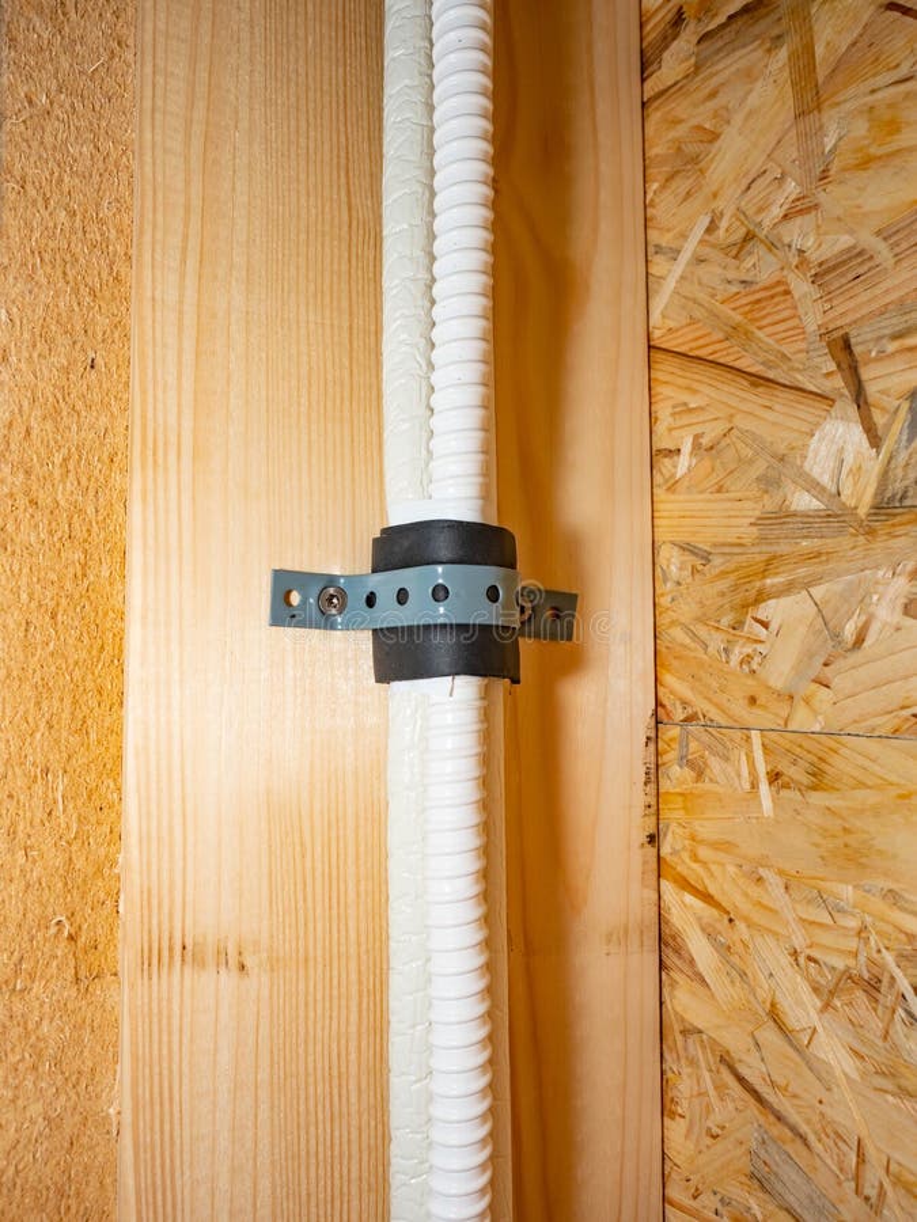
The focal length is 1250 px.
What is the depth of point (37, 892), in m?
0.383
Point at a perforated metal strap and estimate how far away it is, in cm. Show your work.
Location: (420, 600)
Edge pixels: (271, 595), (575, 606)
Span in pixels = √((575 - 271)² + (606 - 595)²) = 304 px
True span ≈ 9.5 cm
Depth = focal length · true span / span in pixels = 1250 · 9.5 / 304 = 39.1 cm
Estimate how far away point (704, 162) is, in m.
0.449
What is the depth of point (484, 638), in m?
0.376
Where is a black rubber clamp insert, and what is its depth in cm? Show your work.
Location: (444, 637)
Edge pixels: (442, 519), (446, 676)
Span in pixels = √((446 - 442)² + (676 - 519)²) = 157 px
True span ≈ 4.8 cm
Depth = focal length · true span / span in pixels = 1250 · 4.8 / 157 = 38.2 cm
